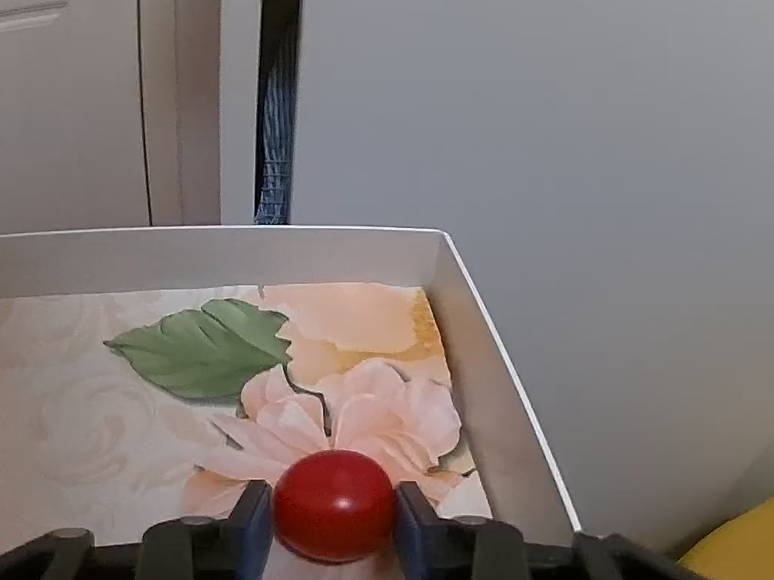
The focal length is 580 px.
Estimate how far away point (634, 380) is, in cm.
43.7
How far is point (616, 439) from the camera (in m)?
0.495
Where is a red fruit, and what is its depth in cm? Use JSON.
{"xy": [335, 498], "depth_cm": 14.4}
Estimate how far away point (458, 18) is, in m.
0.233
